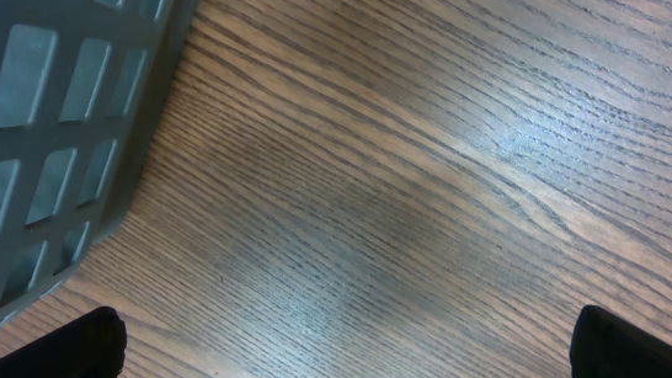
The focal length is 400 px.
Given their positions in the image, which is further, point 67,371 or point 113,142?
point 113,142

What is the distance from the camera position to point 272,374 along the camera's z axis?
8.46 inches

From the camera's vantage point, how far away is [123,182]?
0.193m

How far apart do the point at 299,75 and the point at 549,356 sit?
0.177 meters

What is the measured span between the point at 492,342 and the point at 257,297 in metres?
0.119

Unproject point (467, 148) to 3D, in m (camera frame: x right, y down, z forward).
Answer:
(0.059, -0.018, 0.178)

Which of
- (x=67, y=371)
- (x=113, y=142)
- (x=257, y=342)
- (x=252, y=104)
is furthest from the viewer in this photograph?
(x=257, y=342)

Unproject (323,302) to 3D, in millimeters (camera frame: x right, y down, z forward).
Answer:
(-6, 57, 203)

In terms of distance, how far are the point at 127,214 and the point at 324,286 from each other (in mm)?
112

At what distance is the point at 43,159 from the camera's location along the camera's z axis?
0.122m

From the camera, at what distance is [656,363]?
69 mm

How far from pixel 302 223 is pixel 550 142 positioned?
11.9 centimetres

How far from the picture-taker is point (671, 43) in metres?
0.158

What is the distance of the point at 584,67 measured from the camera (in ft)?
0.541

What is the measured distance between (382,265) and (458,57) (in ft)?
0.333

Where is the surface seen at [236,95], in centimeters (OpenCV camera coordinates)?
(-4.7, -4.5, 19.2)

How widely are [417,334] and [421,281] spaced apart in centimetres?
2.8

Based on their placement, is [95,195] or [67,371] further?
[95,195]

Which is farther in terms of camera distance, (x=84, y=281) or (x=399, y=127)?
(x=84, y=281)

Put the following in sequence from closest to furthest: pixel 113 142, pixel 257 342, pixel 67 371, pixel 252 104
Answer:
pixel 67 371, pixel 113 142, pixel 252 104, pixel 257 342

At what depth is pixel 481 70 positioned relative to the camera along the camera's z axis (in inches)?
6.77

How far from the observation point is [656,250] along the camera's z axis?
0.565ft

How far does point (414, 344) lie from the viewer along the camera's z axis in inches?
7.81
